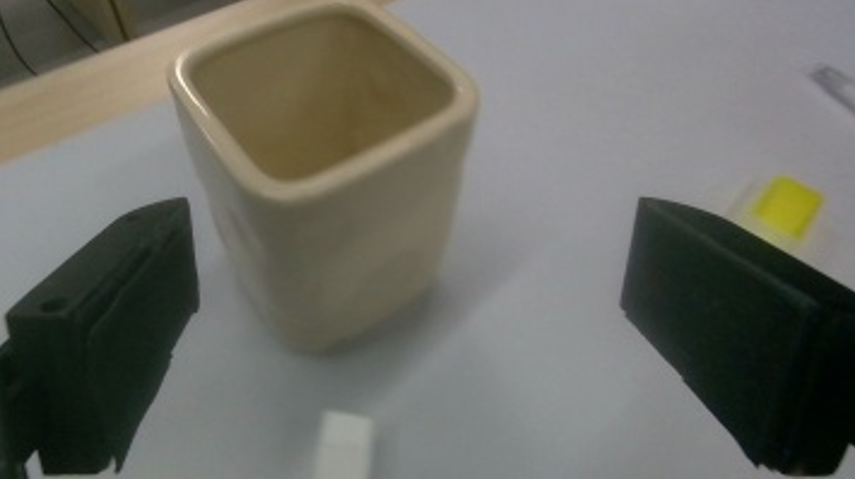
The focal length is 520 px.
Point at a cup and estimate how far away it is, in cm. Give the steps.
Position in the image: (326, 107)
Edges: (290, 10), (401, 305)
Span in the image = √((401 − 290)² + (305 − 10)²) = 315 px
Physical span ≈ 12.7 cm
Depth = focal length × physical span / span in the image = 520 × 12.7 / 315 = 21.0 cm
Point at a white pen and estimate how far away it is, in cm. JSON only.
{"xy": [834, 80], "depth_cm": 33.0}
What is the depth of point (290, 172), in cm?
23.6
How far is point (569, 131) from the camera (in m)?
0.30
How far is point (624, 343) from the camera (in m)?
0.22
